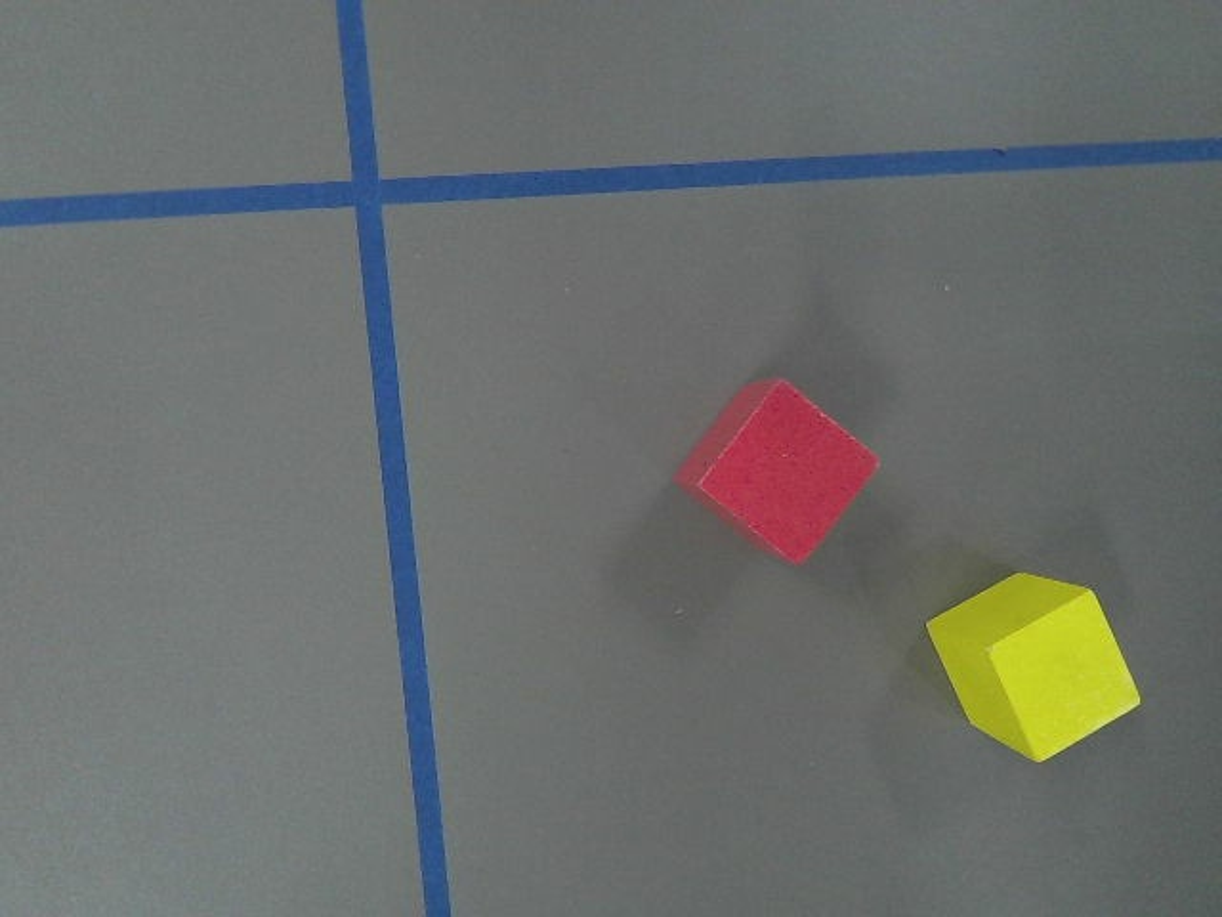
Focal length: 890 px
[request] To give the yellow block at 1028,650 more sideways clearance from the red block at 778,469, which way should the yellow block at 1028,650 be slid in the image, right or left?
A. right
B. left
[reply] A. right
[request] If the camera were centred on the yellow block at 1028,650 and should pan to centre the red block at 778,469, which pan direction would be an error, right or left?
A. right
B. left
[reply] A. right
